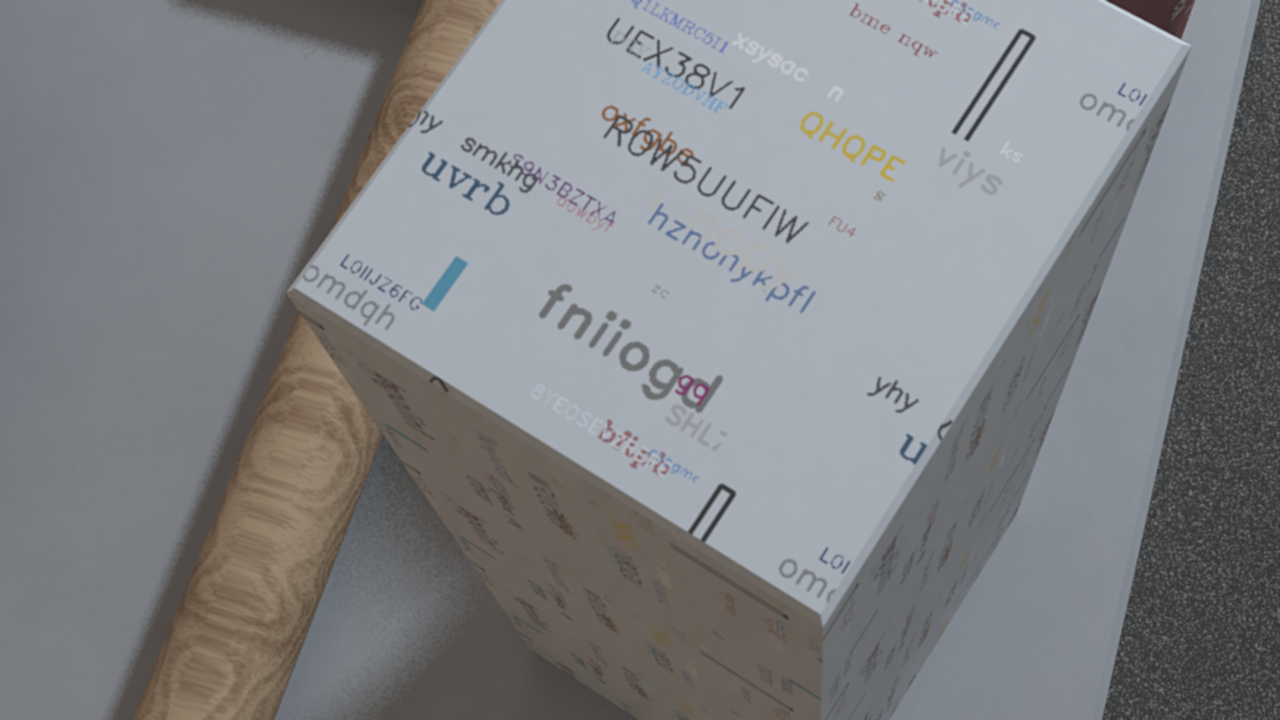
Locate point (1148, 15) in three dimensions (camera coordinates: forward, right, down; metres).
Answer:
(0.360, 0.088, -0.059)

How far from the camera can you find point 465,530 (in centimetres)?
30.4

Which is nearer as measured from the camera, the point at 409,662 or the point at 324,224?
the point at 409,662

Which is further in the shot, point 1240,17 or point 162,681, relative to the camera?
point 1240,17

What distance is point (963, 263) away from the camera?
0.699ft

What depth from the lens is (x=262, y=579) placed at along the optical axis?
39.1 cm

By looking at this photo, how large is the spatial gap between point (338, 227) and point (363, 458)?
0.624ft

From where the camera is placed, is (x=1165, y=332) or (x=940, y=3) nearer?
(x=940, y=3)

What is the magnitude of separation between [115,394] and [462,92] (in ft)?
0.75

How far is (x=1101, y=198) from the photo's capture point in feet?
0.72

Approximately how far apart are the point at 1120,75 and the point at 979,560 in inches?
6.90

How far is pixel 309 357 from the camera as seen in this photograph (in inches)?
15.91

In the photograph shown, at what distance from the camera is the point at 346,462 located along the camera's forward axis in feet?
1.32

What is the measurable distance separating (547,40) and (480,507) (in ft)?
0.24

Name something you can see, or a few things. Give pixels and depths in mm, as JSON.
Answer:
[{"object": "box", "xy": [741, 320], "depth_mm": 213}]

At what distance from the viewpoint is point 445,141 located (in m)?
0.22

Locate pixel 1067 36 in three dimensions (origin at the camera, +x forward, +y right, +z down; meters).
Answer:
(0.220, 0.045, -0.034)

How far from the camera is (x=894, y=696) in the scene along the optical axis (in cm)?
37.1
